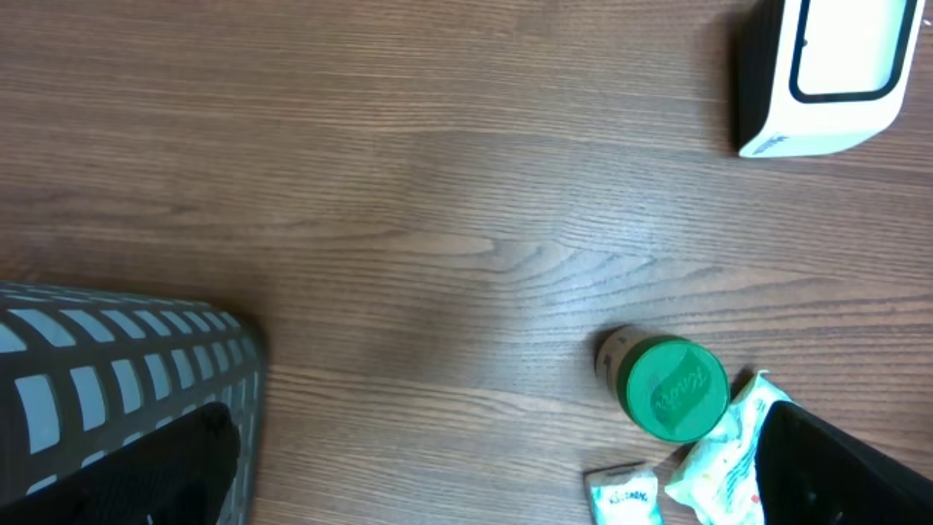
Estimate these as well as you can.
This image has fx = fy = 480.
wrist view, how much up or down to line the jaws with the packet at (620, 486) (centimetres)? A rough figure will do. Return JSON. Use signs: + is down. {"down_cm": 23}
how far is the grey basket at (118, 359) in front of gripper along the direction its pointing
[centimetres] A rough figure will do. Return JSON. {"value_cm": 9}
Give me the fingertip distance to the jar lid at (675, 381). [centimetres] A rough figure will do. Return JSON. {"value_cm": 24}
How far ahead of your fingertips is the packet at (620, 486), counting only the way the gripper faces (centimetres)? A rough figure will do. Return JSON. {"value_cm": 17}
Does the packet at (620, 486) lie left or right of the jaws? Return JSON. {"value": "right"}
Compute the lateral displacement of the grey basket at (118, 359) from the center of the fingertips. [centimetres] A rough figure will do. Return JSON. Count right as positive. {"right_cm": -15}
